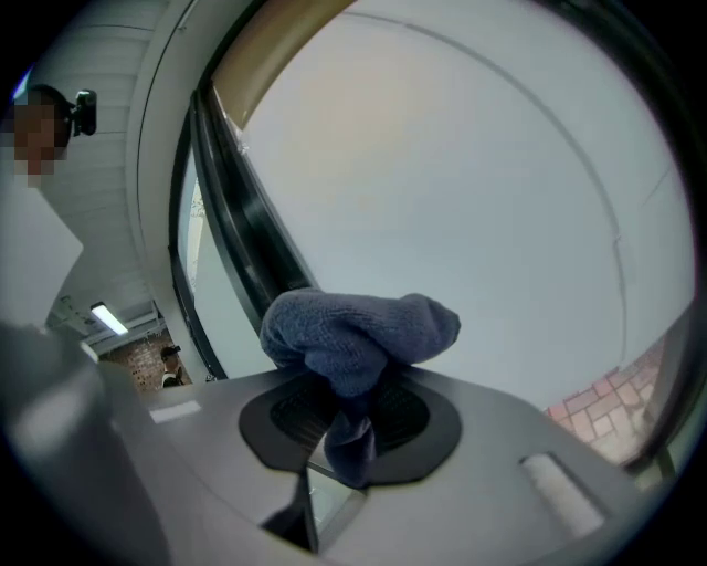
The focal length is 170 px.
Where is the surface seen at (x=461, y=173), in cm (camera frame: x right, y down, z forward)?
(11.8, -11.6, 14.5)

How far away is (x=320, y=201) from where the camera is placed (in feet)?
0.804

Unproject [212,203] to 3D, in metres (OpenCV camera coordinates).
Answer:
(-0.369, -0.195, 0.335)

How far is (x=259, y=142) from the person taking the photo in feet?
0.916

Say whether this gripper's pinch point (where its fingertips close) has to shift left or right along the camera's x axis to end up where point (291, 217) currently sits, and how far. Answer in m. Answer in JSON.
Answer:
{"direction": "left", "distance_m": 0.108}

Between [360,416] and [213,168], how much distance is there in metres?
0.608

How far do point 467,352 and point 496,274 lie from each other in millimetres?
111

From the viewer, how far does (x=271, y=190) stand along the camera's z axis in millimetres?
293

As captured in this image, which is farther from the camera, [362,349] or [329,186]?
[329,186]

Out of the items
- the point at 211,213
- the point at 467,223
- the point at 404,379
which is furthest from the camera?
the point at 211,213

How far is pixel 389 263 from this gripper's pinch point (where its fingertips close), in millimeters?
144

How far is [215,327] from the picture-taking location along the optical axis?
899mm

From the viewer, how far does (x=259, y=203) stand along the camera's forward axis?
0.978 feet

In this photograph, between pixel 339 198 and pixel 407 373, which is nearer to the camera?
pixel 407 373

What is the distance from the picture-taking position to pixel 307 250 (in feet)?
0.926

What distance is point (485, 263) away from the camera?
0.158 metres

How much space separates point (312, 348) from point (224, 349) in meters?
1.309

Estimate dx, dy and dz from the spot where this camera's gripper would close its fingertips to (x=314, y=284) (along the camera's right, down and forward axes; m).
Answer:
(-0.062, -0.042, 0.178)

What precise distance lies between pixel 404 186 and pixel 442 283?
127 mm

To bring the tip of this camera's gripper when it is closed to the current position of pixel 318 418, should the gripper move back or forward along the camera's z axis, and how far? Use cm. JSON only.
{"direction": "back", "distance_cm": 2.7}

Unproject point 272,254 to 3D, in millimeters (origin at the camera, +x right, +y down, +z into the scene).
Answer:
(-161, -47, 307)

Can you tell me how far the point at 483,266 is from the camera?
0.160 m

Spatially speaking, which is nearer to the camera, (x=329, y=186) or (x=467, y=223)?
(x=467, y=223)

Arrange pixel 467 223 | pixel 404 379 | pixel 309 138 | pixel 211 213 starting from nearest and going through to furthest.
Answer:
pixel 404 379 < pixel 467 223 < pixel 309 138 < pixel 211 213

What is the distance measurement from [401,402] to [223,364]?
5.644 ft

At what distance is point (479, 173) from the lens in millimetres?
135

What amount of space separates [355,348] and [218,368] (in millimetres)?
1904
